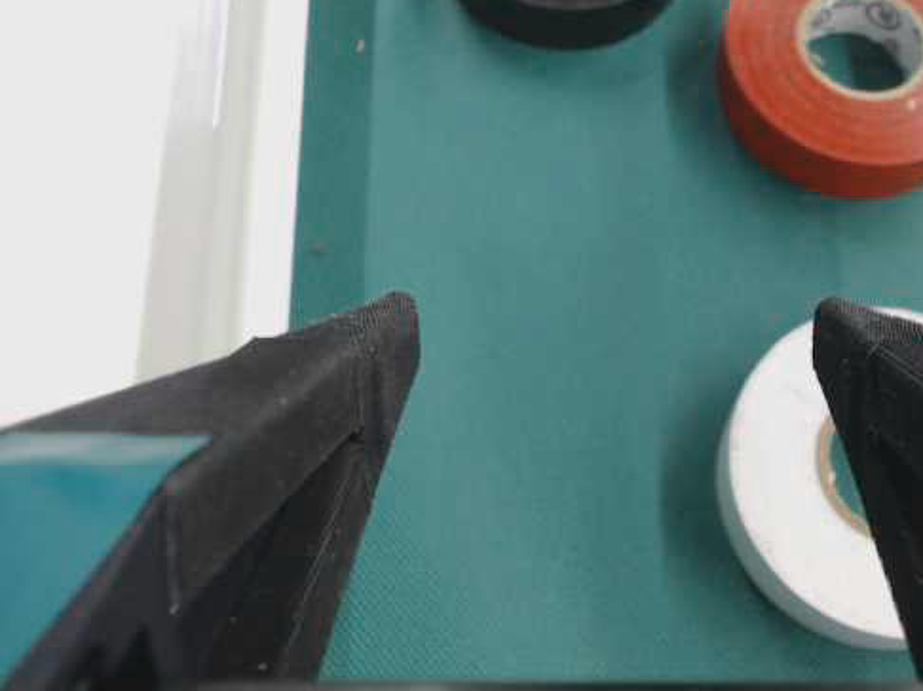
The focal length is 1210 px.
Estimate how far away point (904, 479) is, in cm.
13.7
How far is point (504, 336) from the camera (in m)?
0.297
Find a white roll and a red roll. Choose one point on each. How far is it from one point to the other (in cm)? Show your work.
White roll: at (804, 547), depth ≈ 26.0 cm
Red roll: at (842, 141), depth ≈ 30.4 cm
Offset across the image ≈ 9.4 cm
Depth offset = 30.4 − 26.0 = 4.4 cm
Straight-line distance = √(offset across the image² + depth offset²) = √(9.4² + 4.4²) = 10.4 cm
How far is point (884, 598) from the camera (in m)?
0.257
